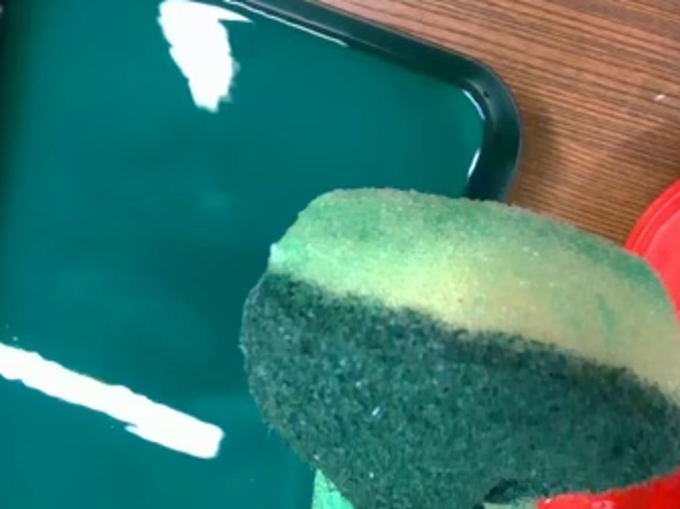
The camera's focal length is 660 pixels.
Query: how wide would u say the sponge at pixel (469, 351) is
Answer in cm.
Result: 4.8cm
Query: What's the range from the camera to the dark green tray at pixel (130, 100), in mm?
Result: 231mm
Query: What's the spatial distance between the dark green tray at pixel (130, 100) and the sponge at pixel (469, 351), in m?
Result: 0.212m
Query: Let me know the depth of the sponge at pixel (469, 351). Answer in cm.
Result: 6.5cm
